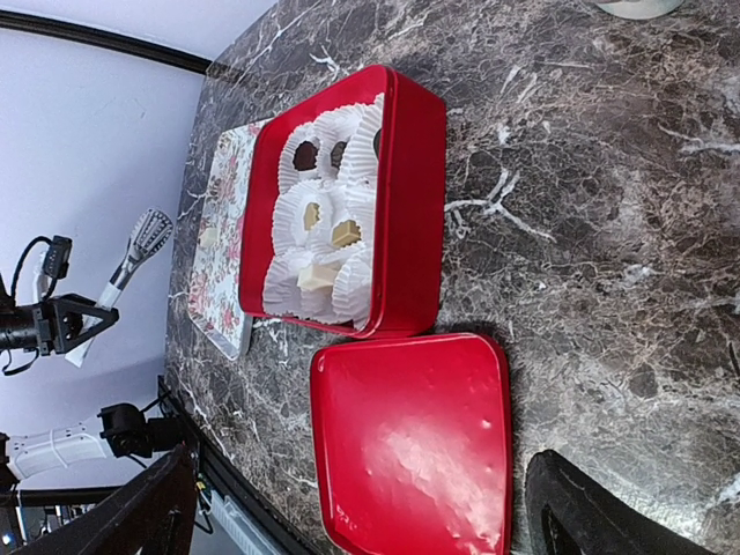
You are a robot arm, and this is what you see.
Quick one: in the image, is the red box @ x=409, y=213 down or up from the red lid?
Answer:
up
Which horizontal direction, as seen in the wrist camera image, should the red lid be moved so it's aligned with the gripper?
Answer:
left
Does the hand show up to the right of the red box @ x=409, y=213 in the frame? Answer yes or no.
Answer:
No
